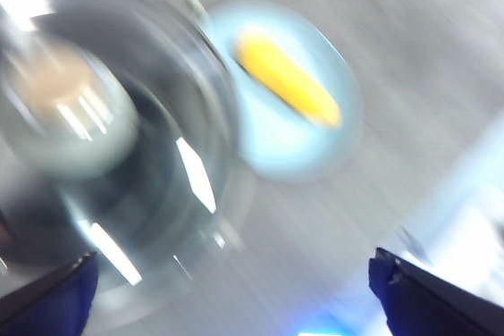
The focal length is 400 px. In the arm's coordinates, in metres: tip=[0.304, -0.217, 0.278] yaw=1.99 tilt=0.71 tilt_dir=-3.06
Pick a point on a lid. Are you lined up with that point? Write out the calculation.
Lid: pixel (61, 100)
Where the gripper would land, going straight down: (157, 294)
Gap right in the picture ≈ -0.073 m
Gap up in the picture ≈ 0.090 m
Picture right, in the arm's axes = (cos(yaw), sin(yaw)) = (cos(1.99), sin(1.99)) = (-0.407, 0.913)
Picture up, in the arm's axes = (-sin(yaw), cos(yaw)) = (-0.913, -0.407)
Move = gap right × picture right + gap up × picture up = -0.073 × (-0.407, 0.913) + 0.090 × (-0.913, -0.407) = (-0.052, -0.103) m
New position = tip + move = (0.304, -0.217) + (-0.052, -0.103) = (0.252, -0.320) m
Length of the move = √((-0.052)² + (-0.103)²) = 0.115 m
Lined up (within 0.02 m)? 0.115 ≥ 0.02, so no
